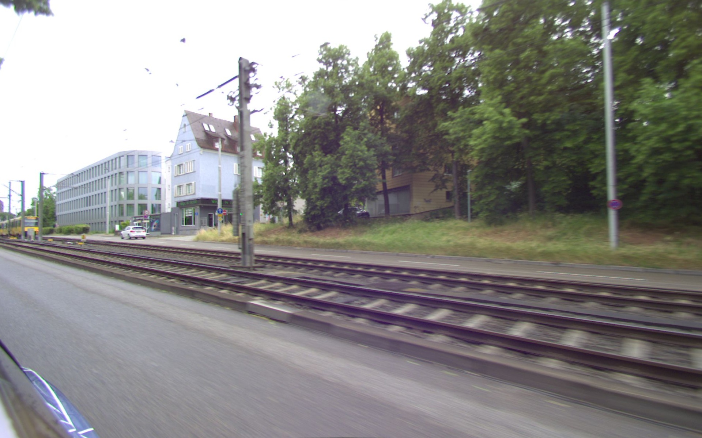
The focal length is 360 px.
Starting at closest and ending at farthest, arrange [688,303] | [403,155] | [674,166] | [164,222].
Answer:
[688,303] → [674,166] → [403,155] → [164,222]

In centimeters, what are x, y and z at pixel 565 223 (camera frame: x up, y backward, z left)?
(-27, -1882, -1133)

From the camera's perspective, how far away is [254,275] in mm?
10198

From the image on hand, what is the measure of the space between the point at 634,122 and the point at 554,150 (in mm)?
4564

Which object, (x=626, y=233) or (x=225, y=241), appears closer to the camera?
(x=626, y=233)

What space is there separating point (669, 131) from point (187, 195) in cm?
5217

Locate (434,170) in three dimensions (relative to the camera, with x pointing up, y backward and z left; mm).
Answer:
(4064, -31982, -7820)

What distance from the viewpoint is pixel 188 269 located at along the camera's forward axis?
41.0ft

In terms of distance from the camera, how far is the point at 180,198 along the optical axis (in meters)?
53.4

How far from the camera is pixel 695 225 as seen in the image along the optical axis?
15.8m

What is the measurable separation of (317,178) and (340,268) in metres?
16.3

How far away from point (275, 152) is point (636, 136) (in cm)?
2616

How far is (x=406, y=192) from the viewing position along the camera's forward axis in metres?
35.5

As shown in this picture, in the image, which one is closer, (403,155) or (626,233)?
(626,233)

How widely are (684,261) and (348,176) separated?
17839mm

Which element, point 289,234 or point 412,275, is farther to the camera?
point 289,234

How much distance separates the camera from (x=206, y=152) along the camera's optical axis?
50.5 meters

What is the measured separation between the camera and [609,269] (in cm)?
1383

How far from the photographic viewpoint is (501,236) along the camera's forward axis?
1966 cm

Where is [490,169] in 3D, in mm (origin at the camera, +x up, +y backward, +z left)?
(2744, -21404, -8510)

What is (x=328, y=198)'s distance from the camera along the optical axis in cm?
2712

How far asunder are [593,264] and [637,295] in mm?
7587

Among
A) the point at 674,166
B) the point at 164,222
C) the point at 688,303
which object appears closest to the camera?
the point at 688,303
